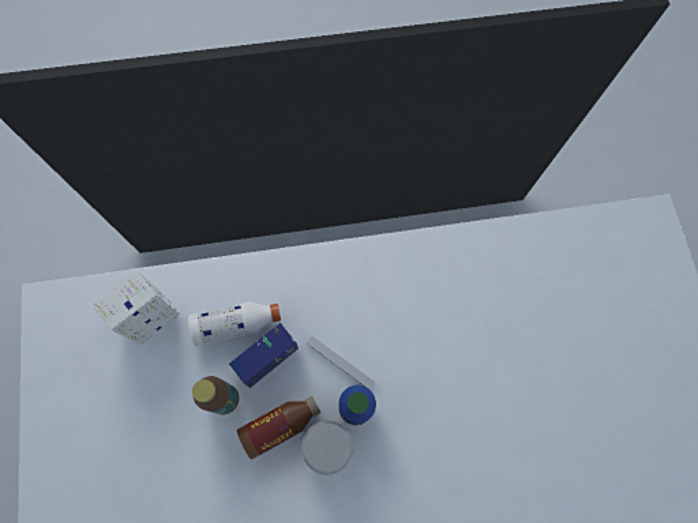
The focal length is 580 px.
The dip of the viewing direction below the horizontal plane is 72 degrees.
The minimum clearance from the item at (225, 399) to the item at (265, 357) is 1.8 cm.
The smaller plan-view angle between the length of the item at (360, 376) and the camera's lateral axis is 36 degrees.
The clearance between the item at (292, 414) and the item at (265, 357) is 5.1 cm.
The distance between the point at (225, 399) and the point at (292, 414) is 11.0 cm.
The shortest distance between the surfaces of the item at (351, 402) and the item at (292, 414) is 2.8 cm.
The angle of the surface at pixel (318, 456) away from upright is 90 degrees.
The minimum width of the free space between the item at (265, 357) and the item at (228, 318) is 1.1 cm.
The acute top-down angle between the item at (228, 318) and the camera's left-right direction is 13 degrees.
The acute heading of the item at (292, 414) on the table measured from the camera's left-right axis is 29 degrees.
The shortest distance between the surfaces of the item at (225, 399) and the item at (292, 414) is 3.1 cm.
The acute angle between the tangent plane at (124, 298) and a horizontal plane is 0 degrees.
